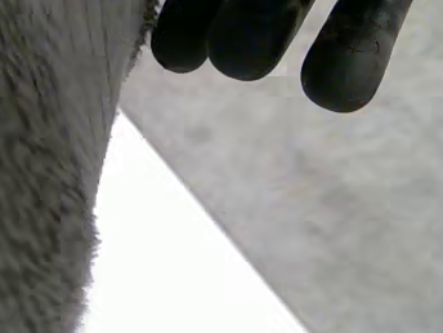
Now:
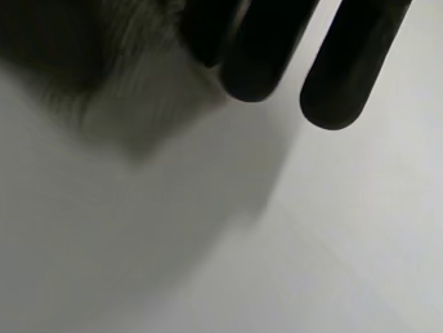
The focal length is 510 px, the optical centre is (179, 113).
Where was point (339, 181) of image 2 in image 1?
out of view
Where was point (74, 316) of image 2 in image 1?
out of view
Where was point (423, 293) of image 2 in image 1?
out of view
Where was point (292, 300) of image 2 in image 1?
out of view
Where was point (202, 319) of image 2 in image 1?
out of view
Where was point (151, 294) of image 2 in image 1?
out of view
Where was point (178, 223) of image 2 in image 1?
out of view
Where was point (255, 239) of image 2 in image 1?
out of view
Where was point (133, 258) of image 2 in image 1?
out of view
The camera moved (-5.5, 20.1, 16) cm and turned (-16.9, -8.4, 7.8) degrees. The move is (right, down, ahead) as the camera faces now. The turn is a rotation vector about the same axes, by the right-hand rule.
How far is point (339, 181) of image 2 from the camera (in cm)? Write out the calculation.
Same point in image 1: out of view, so can't triangulate
Depth by eye ≈ 17.6 cm
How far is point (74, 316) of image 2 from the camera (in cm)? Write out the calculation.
Same point in image 1: out of view, so can't triangulate
Depth by eye ≈ 10.7 cm
